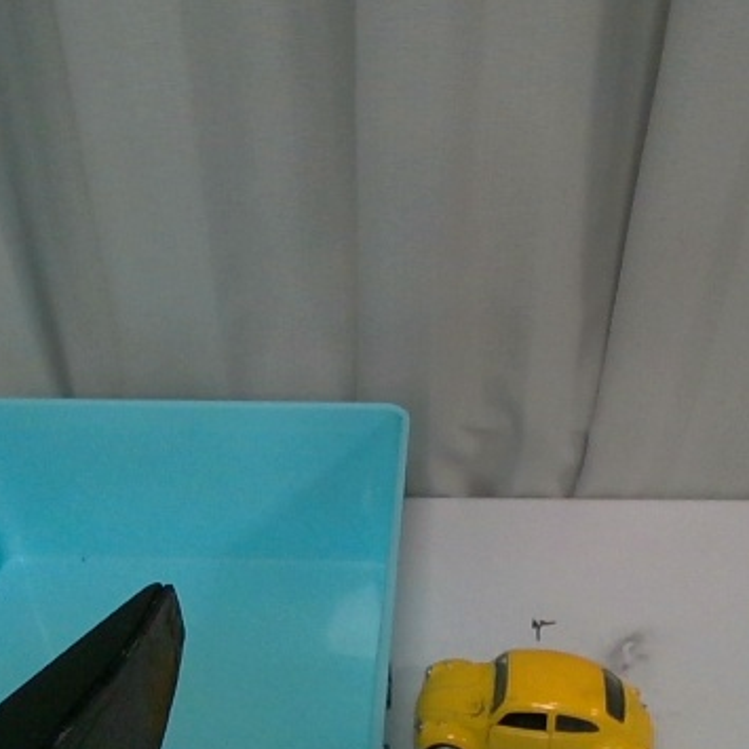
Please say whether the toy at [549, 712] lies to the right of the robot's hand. yep
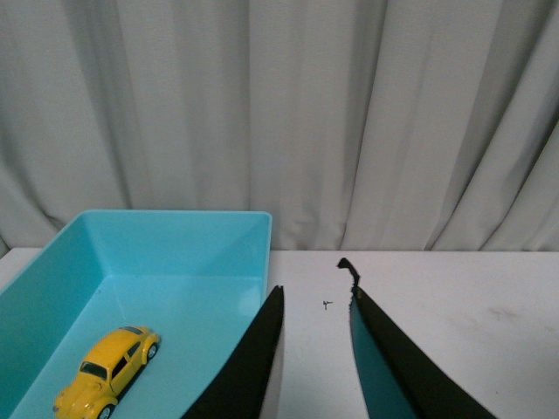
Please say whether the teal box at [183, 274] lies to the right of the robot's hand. nope
